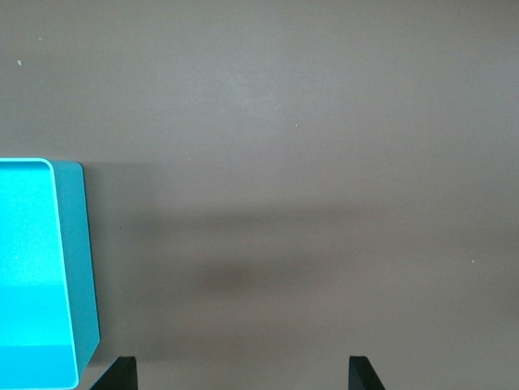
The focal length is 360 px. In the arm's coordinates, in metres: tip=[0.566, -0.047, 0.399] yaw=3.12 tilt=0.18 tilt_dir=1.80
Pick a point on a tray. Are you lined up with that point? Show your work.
Tray: pixel (78, 269)
Spot straight below the gripper: (247, 200)
Gap right in the image ≈ -0.243 m
Gap up in the image ≈ -0.080 m
Image right, in the arm's axes = (cos(yaw), sin(yaw)) = (cos(3.12), sin(3.12)) = (-1.000, 0.022)
Image up, in the arm's axes = (-sin(yaw), cos(yaw)) = (-0.022, -1.000)
Move = gap right · image right + gap up · image up = -0.243 · (-1.000, 0.022) + (-0.080) · (-0.022, -1.000) = (0.245, 0.075) m
Goal = tip + move = (0.566, -0.047) + (0.245, 0.075) = (0.811, 0.028) m
Distance to move = √(0.245² + 0.075²) = 0.256 m
Lined up (within 0.02 m)? 0.256 ≥ 0.02, so no
